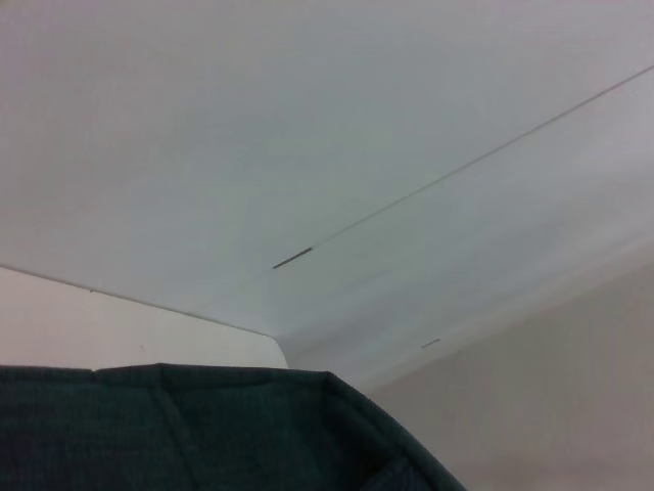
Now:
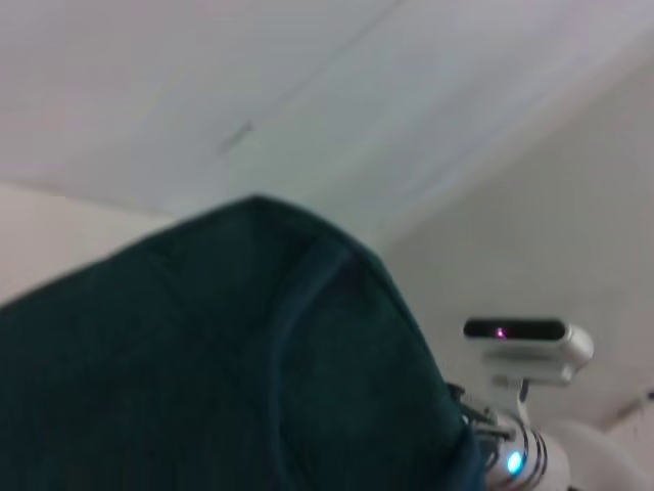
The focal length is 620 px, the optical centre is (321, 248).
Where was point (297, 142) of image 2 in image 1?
[354, 270]
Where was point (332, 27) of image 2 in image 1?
[410, 177]
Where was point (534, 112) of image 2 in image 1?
[606, 263]
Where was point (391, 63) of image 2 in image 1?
[465, 212]
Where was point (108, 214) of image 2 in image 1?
[148, 318]
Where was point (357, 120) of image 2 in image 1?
[419, 256]
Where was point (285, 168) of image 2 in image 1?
[337, 290]
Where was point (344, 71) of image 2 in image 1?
[415, 214]
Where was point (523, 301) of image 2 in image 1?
[564, 454]
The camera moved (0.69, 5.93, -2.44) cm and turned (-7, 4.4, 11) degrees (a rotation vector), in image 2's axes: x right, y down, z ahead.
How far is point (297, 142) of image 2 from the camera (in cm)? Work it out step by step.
Same point in image 1: (354, 270)
Lens distortion: small
Corrected for the turn = (354, 270) rotated by (7, -4.4, -11) degrees = (303, 192)
Shift in y = 192 - 142 = 50 px
Pixels from centre = 192 - 248 = -56 px
Depth = (focal length * move down - pixels from centre * move ahead) / shift = (620 * 5.93 - (-56) * (-2.44)) / 50 = (3676.6 - 136.64) / 50 = 3539.96 / 50 = 70.8 cm
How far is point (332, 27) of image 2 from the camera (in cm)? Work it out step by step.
Same point in image 1: (410, 177)
Lens distortion: small
Corrected for the turn = (410, 177) rotated by (7, -4.4, -11) degrees = (341, 88)
Shift in y = 88 - 27 = 61 px
Pixels from centre = 88 - 248 = -160 px
Depth = (focal length * move down - pixels from centre * move ahead) / shift = (620 * 5.93 - (-160) * (-2.44)) / 61 = (3676.6 - 390.4) / 61 = 3286.2 / 61 = 53.9 cm
